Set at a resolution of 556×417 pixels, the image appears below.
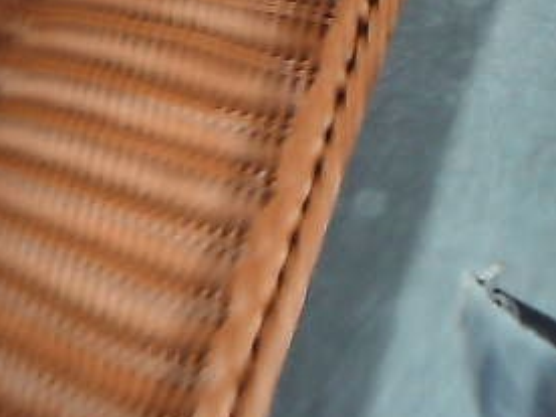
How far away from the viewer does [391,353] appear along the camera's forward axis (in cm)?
31.1

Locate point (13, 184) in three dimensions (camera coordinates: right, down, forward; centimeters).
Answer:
(-10.4, -0.9, 34.9)

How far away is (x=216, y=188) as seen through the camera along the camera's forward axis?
324 mm

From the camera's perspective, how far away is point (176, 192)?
0.329m

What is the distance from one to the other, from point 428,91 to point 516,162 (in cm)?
3.7

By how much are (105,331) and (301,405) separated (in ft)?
0.239

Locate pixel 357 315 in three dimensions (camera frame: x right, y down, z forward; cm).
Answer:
(2.6, 3.5, 31.6)

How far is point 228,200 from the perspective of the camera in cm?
32.2

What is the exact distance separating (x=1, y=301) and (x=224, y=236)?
93mm

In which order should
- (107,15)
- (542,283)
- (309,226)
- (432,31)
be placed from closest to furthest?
(309,226), (542,283), (432,31), (107,15)

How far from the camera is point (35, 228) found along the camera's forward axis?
1.126 feet

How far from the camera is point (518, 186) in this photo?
1.008 ft

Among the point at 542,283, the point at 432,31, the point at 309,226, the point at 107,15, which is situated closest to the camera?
the point at 309,226

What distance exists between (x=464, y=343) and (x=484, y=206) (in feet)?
0.580

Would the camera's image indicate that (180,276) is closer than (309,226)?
No

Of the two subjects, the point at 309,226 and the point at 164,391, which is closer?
the point at 309,226

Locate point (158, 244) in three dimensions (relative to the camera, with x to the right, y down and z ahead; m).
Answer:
(-0.043, 0.013, 0.327)

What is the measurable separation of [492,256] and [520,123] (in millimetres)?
45

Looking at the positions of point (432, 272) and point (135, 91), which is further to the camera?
point (135, 91)

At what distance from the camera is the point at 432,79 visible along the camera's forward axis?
0.320 m

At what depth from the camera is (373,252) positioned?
1.040 feet

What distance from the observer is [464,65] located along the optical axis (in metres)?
0.317
